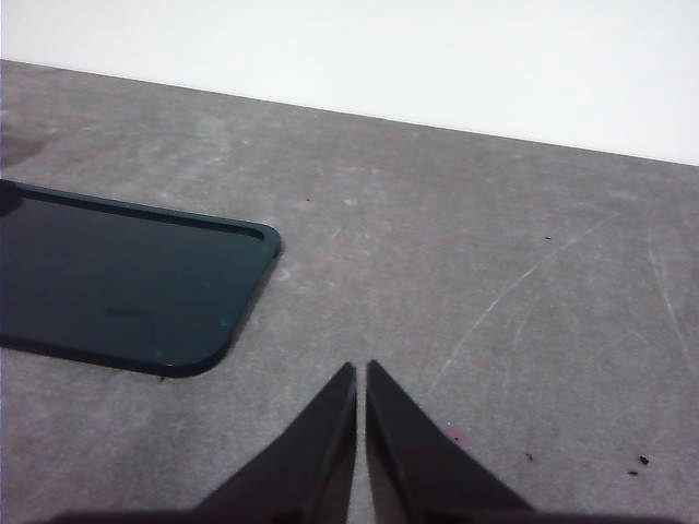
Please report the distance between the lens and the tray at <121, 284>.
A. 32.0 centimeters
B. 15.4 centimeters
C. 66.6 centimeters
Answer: A. 32.0 centimeters
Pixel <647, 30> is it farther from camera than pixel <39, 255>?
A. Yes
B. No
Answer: A. Yes
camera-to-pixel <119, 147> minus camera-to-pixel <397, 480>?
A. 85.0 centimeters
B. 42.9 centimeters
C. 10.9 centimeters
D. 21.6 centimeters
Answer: B. 42.9 centimeters
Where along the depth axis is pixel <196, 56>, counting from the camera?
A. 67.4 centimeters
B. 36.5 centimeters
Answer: A. 67.4 centimeters
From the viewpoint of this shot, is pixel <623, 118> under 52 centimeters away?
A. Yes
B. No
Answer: B. No
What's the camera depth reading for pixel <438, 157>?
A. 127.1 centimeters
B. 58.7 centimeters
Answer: B. 58.7 centimeters
